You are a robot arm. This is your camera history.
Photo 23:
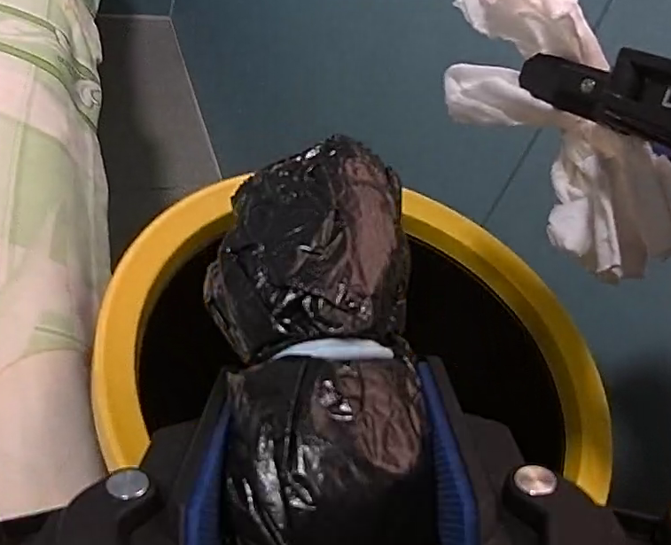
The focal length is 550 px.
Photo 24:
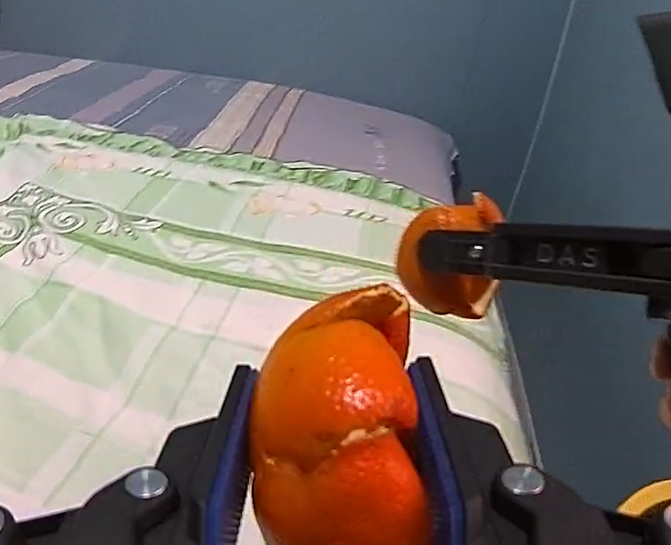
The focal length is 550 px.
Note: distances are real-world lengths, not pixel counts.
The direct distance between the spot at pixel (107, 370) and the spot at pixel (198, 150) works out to 68 cm.
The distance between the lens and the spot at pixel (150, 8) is 165 cm.
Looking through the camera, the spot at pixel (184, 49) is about 171 cm away.
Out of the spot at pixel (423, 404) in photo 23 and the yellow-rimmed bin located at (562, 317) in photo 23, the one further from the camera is the yellow-rimmed bin located at (562, 317) in photo 23.
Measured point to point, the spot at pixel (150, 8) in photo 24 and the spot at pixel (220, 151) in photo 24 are 97 cm apart.
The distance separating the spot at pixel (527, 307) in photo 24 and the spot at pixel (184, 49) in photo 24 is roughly 139 cm.
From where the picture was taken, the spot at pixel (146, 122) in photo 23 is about 121 cm away.
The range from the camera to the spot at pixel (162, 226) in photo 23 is 27 cm.
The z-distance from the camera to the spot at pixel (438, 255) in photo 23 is 35 cm.
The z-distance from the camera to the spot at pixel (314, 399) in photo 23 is 10 cm.
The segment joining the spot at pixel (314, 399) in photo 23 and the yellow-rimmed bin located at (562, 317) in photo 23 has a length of 26 cm.
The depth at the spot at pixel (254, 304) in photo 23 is 12 cm.
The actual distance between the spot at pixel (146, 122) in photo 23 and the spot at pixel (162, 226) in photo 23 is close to 106 cm.
